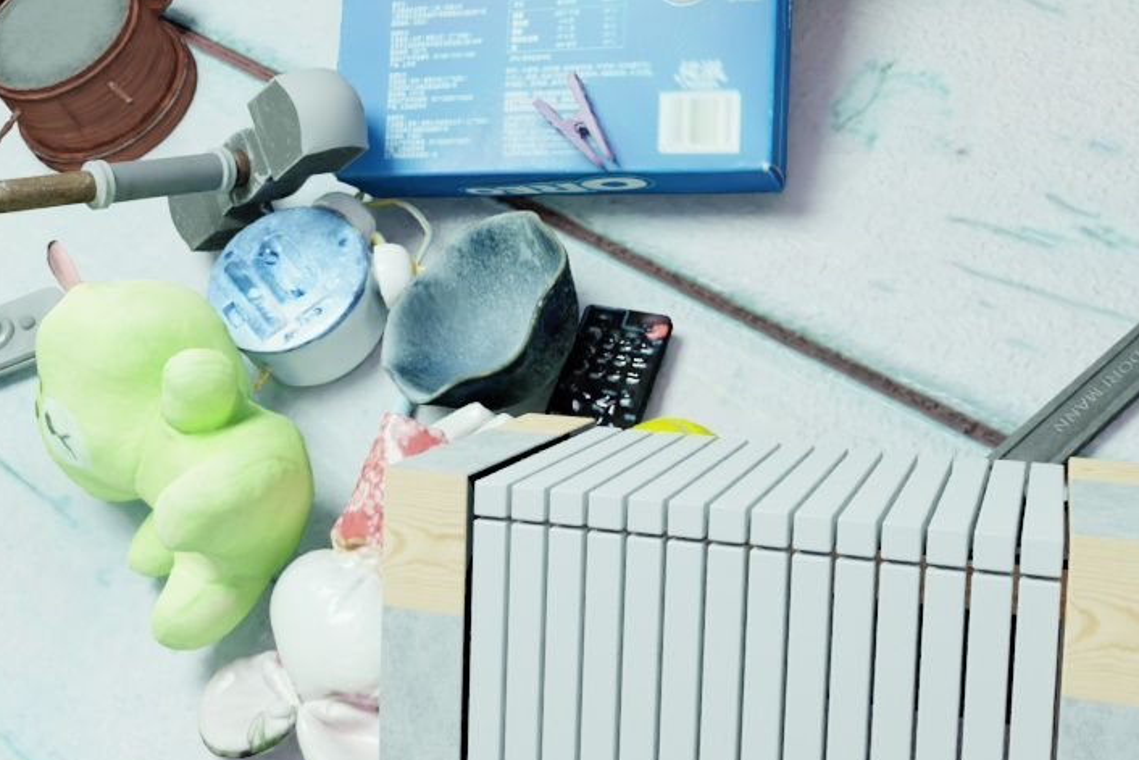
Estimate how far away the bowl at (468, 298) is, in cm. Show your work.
Edges: (509, 210), (509, 412)
Real size ≈ 9.7 cm
Size in the image = 412 - 210 = 202 px
Focal length ≈ 1480 px
Distance from the camera = focal length * real size / size in the image = 1480 * 9.7 / 202 = 71.1 cm
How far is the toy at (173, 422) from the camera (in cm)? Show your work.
Edges: (49, 243), (256, 603)
Real size ≈ 19.8 cm
Size in the image = sqrt((256 - 49)^2 + (603 - 243)^2) = 415 px
Distance from the camera = focal length * real size / size in the image = 1480 * 19.8 / 415 = 70.6 cm
